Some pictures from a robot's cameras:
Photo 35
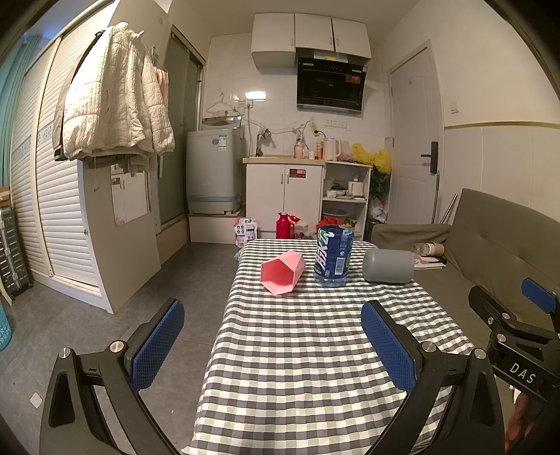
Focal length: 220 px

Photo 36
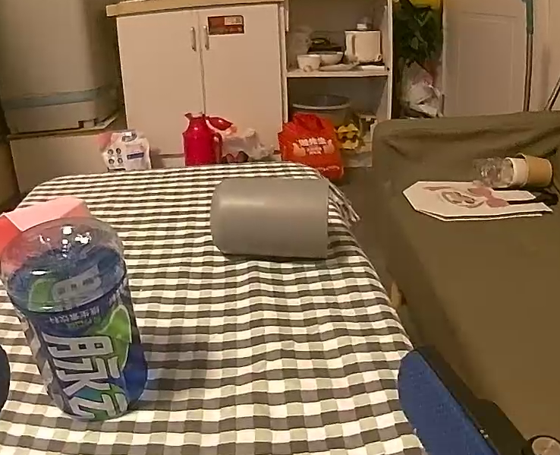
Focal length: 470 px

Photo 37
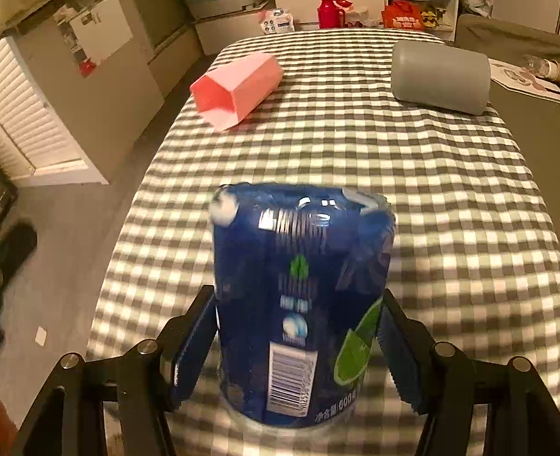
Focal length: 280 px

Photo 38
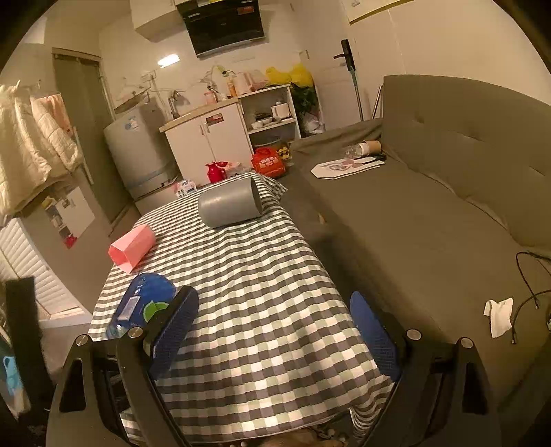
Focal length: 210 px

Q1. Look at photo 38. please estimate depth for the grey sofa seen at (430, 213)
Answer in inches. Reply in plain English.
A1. Approximately 21.9 in.

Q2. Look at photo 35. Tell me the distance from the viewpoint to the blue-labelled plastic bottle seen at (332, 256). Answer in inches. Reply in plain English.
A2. That's 15.2 in.

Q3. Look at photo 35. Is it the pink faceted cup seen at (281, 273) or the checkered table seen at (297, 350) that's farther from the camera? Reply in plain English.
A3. It would be the pink faceted cup.

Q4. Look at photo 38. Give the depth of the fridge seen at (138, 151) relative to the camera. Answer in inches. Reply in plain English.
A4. 59.7 in from the camera.

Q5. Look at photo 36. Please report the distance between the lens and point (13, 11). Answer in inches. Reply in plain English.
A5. Looks like 63.0 in.

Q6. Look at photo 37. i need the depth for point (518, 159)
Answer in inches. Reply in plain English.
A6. That's 8.0 in.

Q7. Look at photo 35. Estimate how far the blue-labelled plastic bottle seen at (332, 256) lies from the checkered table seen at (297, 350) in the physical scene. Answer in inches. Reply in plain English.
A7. ~7.4 in

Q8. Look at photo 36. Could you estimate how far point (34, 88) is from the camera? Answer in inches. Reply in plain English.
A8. Close to 69.8 in.

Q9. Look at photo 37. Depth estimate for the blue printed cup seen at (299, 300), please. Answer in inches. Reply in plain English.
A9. 3.4 in.

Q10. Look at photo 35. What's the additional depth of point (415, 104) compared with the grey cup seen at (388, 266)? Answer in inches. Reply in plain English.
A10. The gap is 37.6 in.

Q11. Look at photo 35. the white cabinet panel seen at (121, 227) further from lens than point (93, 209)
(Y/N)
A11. Y.

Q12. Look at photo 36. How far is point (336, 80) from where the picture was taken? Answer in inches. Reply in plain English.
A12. Point (336, 80) sits about 84.2 in away.

